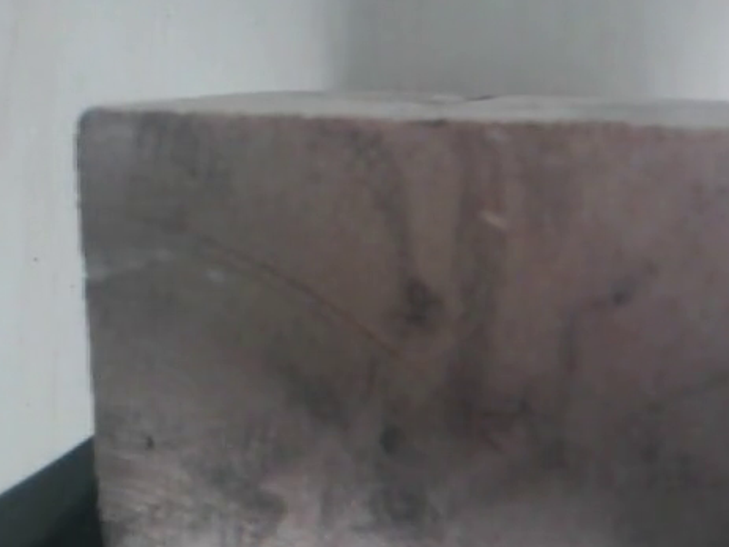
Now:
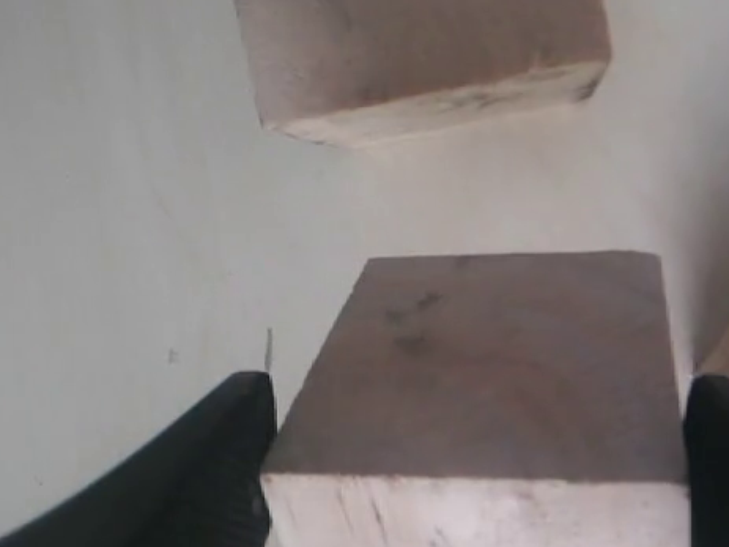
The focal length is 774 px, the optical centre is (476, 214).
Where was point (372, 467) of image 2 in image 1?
moved
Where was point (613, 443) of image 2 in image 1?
moved
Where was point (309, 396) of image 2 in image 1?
moved
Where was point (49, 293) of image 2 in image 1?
out of view
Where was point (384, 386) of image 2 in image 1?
moved
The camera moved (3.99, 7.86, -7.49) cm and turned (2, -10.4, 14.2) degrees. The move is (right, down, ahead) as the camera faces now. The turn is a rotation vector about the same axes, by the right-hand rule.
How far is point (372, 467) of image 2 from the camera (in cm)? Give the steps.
Same point in image 1: it moved, so can't triangulate
Depth by eye ~ 10.1 cm
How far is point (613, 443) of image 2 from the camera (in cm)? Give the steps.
Same point in image 1: it moved, so can't triangulate
Depth by eye ~ 9.9 cm
